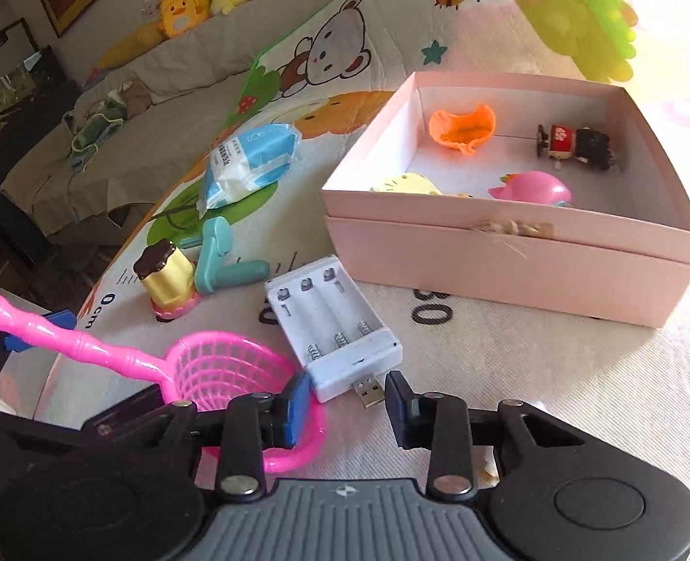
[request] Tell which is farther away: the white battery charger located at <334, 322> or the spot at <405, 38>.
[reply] The spot at <405, 38>.
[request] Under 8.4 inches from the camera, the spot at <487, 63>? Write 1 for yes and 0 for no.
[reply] 0
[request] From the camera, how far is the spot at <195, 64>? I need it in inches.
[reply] Around 48.6 inches.
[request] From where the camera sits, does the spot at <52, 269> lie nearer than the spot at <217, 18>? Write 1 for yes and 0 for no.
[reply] 0
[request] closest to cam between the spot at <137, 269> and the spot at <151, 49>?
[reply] The spot at <137, 269>.
